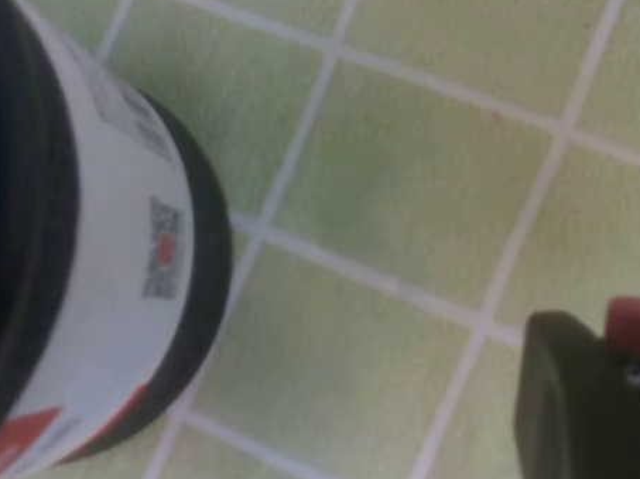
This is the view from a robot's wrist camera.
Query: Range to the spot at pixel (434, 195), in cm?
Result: about 17.6 cm
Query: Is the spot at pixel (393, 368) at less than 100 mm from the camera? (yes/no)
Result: no
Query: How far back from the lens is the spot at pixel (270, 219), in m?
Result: about 0.180 m
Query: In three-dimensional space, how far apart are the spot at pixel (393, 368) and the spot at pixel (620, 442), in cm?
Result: about 9.2 cm
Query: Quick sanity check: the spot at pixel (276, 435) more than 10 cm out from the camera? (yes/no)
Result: yes
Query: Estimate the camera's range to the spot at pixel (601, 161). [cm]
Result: about 17.2 cm
